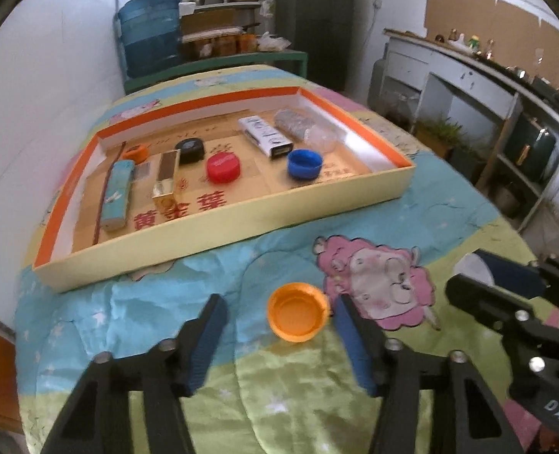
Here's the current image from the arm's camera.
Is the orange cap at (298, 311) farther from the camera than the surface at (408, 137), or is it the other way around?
the surface at (408, 137)
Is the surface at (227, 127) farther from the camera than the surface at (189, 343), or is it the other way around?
the surface at (227, 127)
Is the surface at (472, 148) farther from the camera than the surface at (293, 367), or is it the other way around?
the surface at (472, 148)
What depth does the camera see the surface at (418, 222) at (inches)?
roughly 6.6 in
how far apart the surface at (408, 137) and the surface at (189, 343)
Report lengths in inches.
roughly 13.3 in
